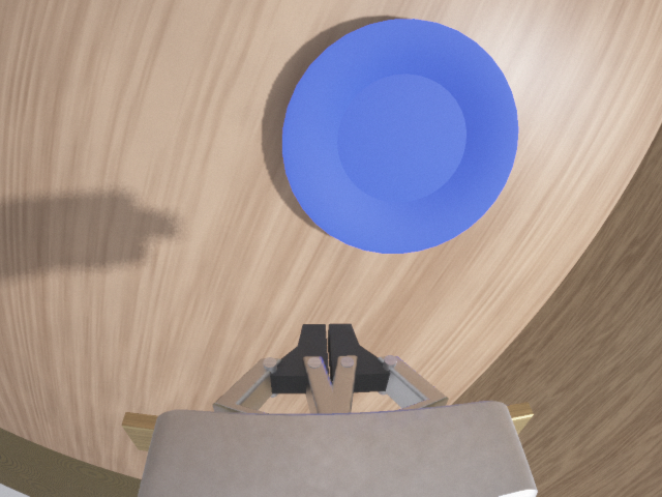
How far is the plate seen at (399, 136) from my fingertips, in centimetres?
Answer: 14.0
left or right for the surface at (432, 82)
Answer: right
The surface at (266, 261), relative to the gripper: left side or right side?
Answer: left
